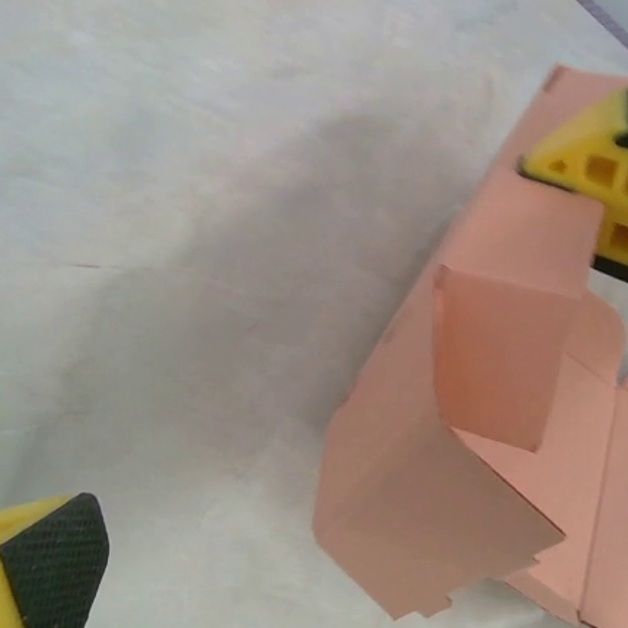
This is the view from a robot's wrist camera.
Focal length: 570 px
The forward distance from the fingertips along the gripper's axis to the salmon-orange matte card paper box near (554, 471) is 6 in.
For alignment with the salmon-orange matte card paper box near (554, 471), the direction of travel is right.
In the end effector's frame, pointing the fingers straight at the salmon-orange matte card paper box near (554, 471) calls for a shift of 4 in to the right and 5 in down.
